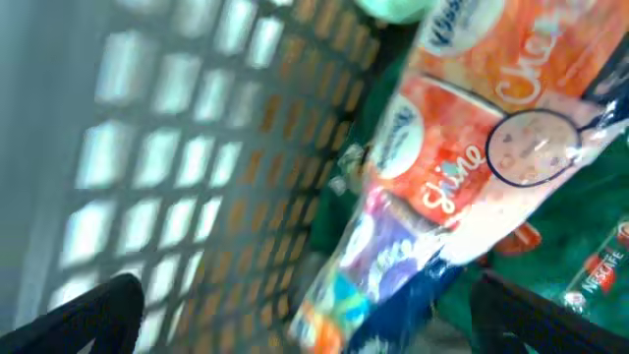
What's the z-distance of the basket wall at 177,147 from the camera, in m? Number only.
0.156
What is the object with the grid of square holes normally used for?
Holding or carrying things
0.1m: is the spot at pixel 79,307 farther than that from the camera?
No.
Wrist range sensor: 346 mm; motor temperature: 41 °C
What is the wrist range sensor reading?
346 mm
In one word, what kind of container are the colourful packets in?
Basket
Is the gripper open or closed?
The gripper is open.
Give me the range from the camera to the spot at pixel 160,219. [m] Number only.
0.164
